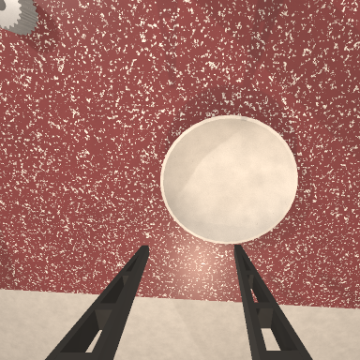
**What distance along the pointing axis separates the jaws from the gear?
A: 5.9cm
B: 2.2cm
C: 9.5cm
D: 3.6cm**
C

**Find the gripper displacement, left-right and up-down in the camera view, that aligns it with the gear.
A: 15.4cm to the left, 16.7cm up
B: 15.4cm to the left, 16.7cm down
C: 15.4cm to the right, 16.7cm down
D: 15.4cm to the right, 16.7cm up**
A

